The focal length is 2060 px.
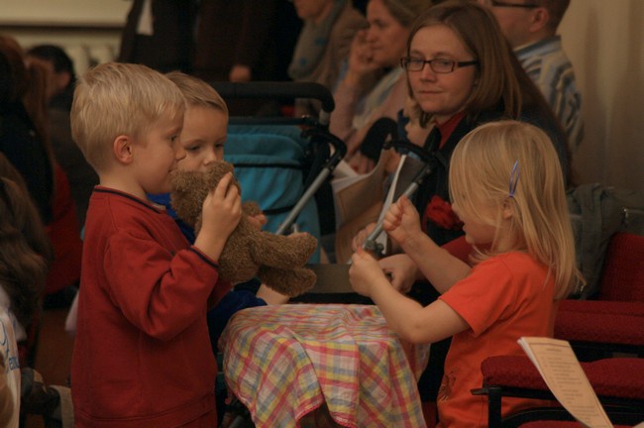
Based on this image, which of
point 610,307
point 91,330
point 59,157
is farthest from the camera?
point 59,157

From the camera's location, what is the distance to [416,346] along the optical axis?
15.3ft

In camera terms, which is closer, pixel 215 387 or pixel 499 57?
pixel 215 387

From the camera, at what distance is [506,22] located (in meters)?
8.09

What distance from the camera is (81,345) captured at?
14.3ft

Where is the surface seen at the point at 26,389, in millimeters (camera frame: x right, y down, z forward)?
(-782, 465, 5449)

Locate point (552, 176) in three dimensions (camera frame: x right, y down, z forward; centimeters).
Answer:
(51, -8, 460)

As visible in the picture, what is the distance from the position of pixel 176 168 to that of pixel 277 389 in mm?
578

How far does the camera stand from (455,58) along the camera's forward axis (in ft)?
19.9

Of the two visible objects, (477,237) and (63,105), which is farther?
(63,105)

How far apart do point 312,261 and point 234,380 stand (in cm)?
269

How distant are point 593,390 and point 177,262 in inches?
33.7

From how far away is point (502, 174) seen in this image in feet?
15.0

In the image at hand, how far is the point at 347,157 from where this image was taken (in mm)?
8969

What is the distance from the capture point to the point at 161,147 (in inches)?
171

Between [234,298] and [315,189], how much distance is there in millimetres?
1546

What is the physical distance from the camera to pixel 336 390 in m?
4.18

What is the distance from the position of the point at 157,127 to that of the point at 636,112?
4.00 m

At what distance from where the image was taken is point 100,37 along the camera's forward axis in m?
15.1

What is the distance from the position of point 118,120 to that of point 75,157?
7392 millimetres

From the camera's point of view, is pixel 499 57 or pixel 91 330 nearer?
pixel 91 330

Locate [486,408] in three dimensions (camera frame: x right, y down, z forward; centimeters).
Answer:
(36, 42, 449)

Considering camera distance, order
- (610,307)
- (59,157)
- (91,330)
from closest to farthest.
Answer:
(91,330), (610,307), (59,157)
